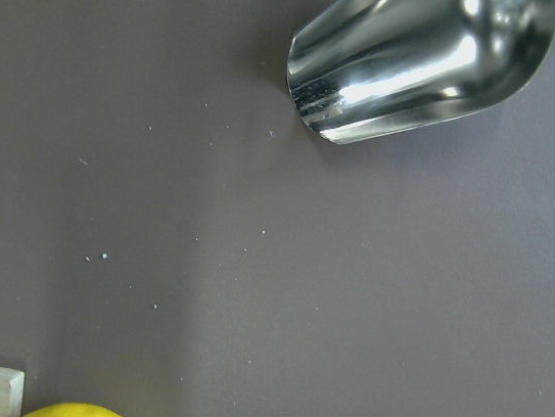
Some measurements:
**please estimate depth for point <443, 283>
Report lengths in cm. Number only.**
31.4

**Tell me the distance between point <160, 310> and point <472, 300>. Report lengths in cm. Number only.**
20.8

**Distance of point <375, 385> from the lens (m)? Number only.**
0.320

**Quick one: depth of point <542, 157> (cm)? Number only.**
30.6

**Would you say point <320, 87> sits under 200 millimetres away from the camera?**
no

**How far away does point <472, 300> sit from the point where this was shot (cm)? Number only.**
31.5

